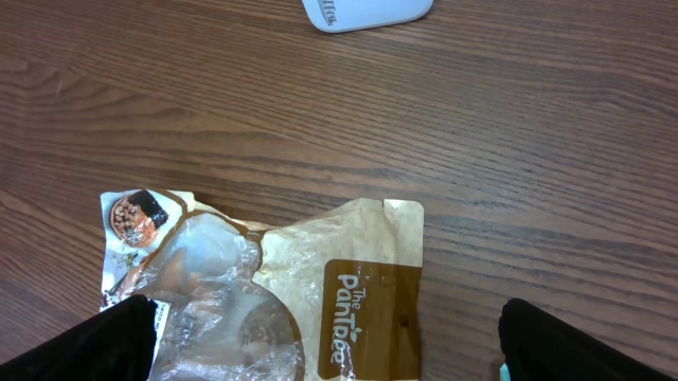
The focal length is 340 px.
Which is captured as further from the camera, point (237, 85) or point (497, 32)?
point (237, 85)

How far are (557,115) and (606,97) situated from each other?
0.100ft

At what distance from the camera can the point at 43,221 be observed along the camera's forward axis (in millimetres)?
304

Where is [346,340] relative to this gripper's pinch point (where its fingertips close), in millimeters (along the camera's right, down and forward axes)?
(7, 53, 104)

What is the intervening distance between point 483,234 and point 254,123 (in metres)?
0.19

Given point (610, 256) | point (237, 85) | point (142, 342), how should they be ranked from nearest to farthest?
point (142, 342)
point (610, 256)
point (237, 85)

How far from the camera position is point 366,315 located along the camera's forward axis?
20.4 centimetres

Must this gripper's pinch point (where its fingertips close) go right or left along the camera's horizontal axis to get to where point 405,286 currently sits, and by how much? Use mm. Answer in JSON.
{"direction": "right", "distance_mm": 44}

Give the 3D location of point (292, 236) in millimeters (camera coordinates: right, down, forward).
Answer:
(-27, 30, 216)

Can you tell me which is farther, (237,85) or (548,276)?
(237,85)

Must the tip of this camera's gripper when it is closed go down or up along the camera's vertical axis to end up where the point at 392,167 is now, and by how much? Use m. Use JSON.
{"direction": "up", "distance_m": 0.050}

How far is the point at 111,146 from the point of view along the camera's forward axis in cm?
29.8

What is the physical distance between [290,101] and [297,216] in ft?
0.29

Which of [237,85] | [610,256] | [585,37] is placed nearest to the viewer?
[610,256]

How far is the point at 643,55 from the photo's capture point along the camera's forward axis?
0.709ft

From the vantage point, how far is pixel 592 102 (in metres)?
0.22

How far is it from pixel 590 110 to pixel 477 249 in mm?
115

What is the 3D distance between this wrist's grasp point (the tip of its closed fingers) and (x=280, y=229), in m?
0.13

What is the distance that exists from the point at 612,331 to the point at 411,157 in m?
0.16

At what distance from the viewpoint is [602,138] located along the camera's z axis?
215mm

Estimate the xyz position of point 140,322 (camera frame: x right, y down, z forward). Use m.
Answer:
(-0.051, 0.035, 0.088)

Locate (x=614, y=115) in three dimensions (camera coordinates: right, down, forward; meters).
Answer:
(0.176, -0.046, 0.215)

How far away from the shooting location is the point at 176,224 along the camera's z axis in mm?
250

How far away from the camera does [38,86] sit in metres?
0.33

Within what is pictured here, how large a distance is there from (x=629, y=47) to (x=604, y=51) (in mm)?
14

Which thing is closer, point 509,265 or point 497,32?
point 509,265

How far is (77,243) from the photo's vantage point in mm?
292
